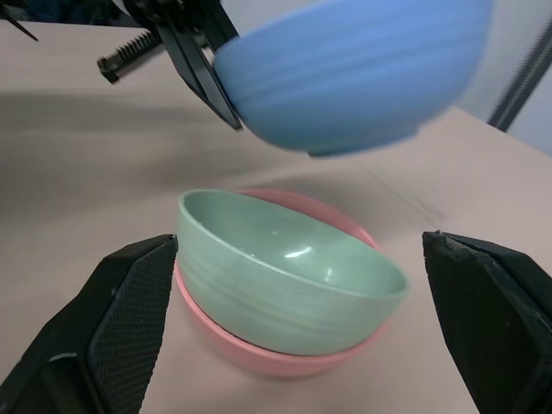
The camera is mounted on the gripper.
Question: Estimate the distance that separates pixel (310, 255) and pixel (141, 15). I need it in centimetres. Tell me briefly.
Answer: Roughly 17.8 centimeters.

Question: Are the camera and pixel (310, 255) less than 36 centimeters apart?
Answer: yes

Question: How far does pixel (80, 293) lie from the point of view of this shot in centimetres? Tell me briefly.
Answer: Roughly 6.6 centimeters.

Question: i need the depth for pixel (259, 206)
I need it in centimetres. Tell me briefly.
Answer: About 24.6 centimeters.

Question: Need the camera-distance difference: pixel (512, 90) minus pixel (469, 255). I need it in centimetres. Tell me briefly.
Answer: by 70.0 centimeters

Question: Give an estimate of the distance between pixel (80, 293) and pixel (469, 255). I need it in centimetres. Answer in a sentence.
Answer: I get 7.9 centimeters.

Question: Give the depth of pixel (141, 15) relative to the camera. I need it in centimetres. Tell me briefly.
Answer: Close to 19.0 centimeters.

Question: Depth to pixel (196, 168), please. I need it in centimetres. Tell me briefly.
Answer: Estimated at 34.2 centimeters.

